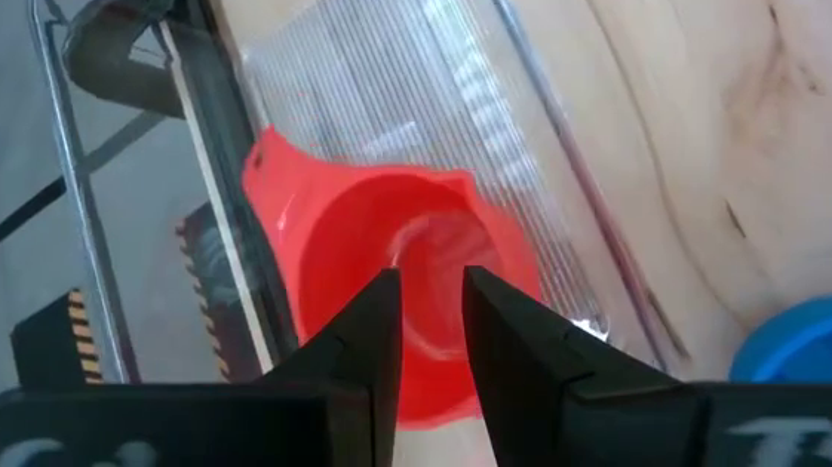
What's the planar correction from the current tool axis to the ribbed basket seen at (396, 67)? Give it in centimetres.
Left 0.6 centimeters, up 4.0 centimeters
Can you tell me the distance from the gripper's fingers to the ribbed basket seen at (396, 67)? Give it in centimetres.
Roughly 13.9 centimeters
